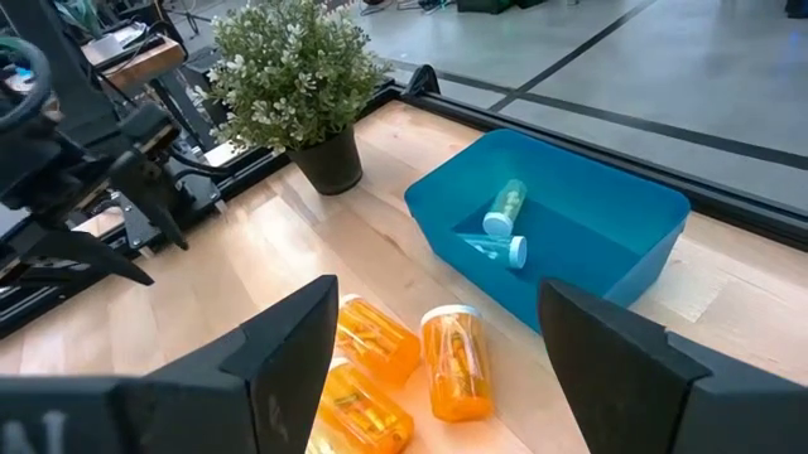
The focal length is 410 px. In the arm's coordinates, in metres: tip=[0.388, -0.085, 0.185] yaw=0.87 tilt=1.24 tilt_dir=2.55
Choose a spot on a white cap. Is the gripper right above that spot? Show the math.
White cap: at (498, 225)
Spot straight below the gripper: below the image
Offset right in the image ≈ 0.023 m
Offset up in the image ≈ 0.212 m
Image right, in the arm's axes = (cos(yaw), sin(yaw)) = (cos(0.87), sin(0.87)) = (0.645, 0.764)
Image up, in the arm's axes = (-sin(yaw), cos(yaw)) = (-0.764, 0.645)
Move = offset right * image right + offset up * image up = 0.023 * (0.645, 0.764) + 0.212 * (-0.764, 0.645) = (-0.147, 0.154) m
New position = tip + move = (0.388, -0.085) + (-0.147, 0.154) = (0.241, 0.069) m
Distance to move = sqrt((-0.147)^2 + 0.154^2) = 0.213 m
Lined up (within 0.02 m)? 0.213 >= 0.02, so no
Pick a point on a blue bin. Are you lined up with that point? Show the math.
Blue bin: at (601, 218)
Spot straight below the gripper: below the image
Offset right in the image ≈ 0.109 m
Offset up in the image ≈ 0.197 m
Image right, in the arm's axes = (cos(yaw), sin(yaw)) = (cos(0.87), sin(0.87)) = (0.645, 0.764)
Image up, in the arm's axes = (-sin(yaw), cos(yaw)) = (-0.764, 0.645)
Move = offset right * image right + offset up * image up = 0.109 * (0.645, 0.764) + 0.197 * (-0.764, 0.645) = (-0.080, 0.210) m
New position = tip + move = (0.388, -0.085) + (-0.080, 0.210) = (0.308, 0.125) m
Distance to move = sqrt((-0.080)^2 + 0.210^2) = 0.225 m
Lined up (within 0.02 m)? 0.225 >= 0.02, so no
